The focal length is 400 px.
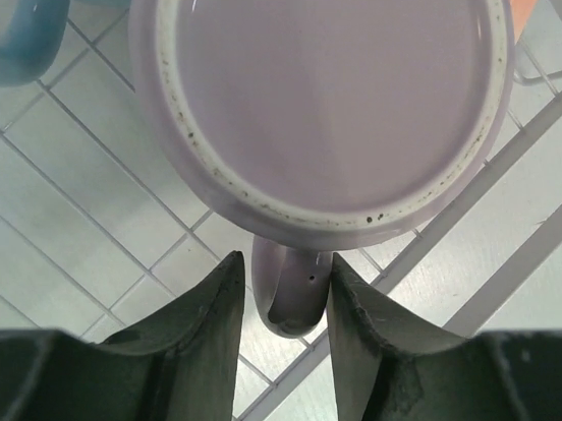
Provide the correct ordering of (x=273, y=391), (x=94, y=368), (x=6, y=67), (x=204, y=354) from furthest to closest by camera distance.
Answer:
(x=273, y=391), (x=6, y=67), (x=204, y=354), (x=94, y=368)

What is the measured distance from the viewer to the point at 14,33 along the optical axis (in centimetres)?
12.1

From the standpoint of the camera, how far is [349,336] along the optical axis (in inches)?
3.48

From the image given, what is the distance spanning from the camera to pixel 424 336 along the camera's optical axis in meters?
0.07

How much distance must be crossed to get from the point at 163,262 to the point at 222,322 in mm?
95

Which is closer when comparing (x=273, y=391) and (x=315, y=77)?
(x=315, y=77)

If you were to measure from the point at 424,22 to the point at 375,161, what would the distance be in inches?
1.43

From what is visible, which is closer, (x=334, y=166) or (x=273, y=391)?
(x=334, y=166)

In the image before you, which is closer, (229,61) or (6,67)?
(229,61)

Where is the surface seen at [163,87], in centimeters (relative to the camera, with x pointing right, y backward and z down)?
(-2.7, -9.1, -2.8)

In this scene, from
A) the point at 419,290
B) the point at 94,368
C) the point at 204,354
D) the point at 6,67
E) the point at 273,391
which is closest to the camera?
the point at 94,368

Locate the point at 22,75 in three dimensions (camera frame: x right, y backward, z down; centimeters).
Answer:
(-8.4, -12.9, -4.4)

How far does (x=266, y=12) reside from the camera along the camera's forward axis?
0.09m

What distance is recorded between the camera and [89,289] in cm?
18.1

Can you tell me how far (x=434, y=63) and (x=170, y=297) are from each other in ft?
0.49

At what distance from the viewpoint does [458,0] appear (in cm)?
9.8

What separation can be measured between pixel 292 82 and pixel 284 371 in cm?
15.6

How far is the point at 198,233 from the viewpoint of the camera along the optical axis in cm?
18.6

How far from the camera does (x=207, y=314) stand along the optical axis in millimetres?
89

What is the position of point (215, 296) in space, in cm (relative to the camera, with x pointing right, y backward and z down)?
(-1.7, -10.1, 2.2)

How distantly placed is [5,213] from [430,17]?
18.0cm

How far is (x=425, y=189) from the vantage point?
0.335 feet

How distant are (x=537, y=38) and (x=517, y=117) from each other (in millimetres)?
51
